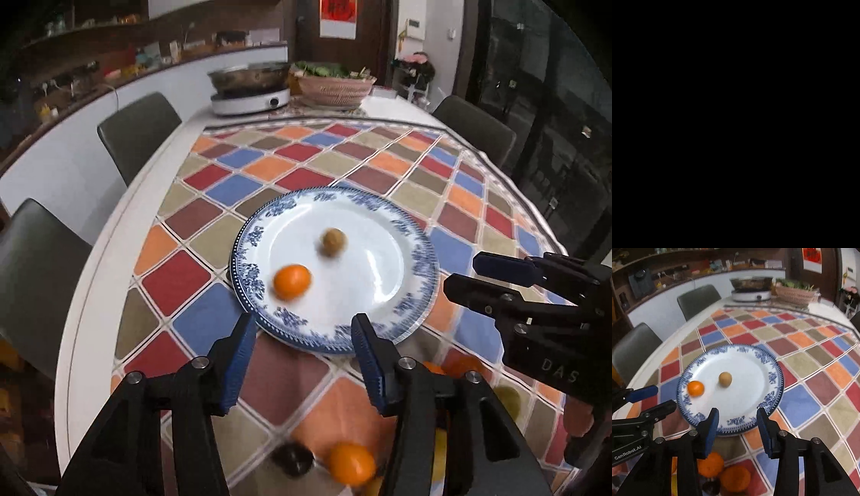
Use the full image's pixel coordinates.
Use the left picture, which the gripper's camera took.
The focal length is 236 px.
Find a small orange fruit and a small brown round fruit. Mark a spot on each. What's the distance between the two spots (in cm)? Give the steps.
Small orange fruit: pixel (291, 281), depth ≈ 20.0 cm
Small brown round fruit: pixel (333, 241), depth ≈ 23.5 cm
Difference across the image ≈ 5.5 cm
Depth difference = 23.5 − 20.0 = 3.5 cm
Total distance = √(difference across the image² + depth difference²) = √(5.5² + 3.5²) = 6.5 cm
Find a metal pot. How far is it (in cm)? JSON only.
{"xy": [251, 86], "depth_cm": 50.7}
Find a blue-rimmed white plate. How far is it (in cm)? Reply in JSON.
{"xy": [413, 229], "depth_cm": 25.6}
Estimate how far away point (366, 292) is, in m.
0.22
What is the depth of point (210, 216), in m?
0.29
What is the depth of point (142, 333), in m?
0.19
